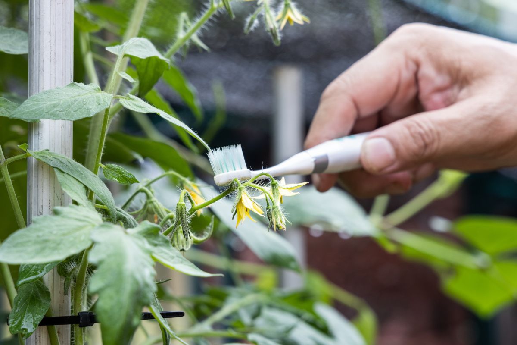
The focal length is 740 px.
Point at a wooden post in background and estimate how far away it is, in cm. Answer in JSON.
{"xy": [290, 146], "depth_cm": 67.0}
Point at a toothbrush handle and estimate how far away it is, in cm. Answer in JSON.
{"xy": [338, 154], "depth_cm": 37.9}
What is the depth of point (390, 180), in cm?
47.0
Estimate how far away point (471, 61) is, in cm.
41.3
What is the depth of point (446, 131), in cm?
39.0
